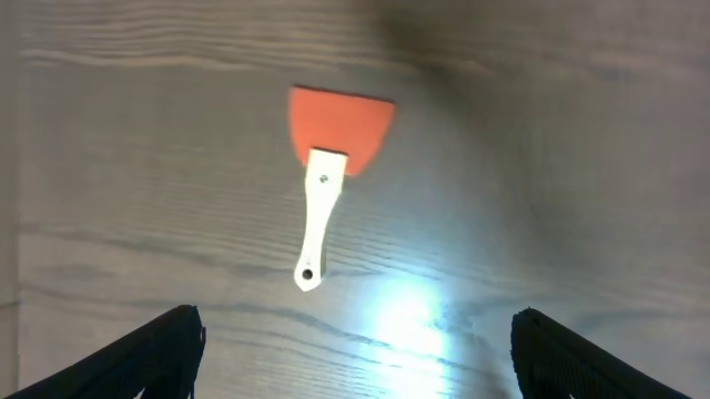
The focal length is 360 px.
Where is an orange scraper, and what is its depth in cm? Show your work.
Position in the image: (341, 122)
Endpoints: (312, 289), (343, 94)
Apparent span = sqrt((343 - 312)**2 + (289 - 94)**2) = 197 px
Real span ~ 17.9 cm
Depth = focal length * real span / apparent span = 360 * 17.9 / 197 = 32.7 cm
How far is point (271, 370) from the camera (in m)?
0.362
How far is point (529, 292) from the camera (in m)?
0.306
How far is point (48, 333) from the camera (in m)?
0.419
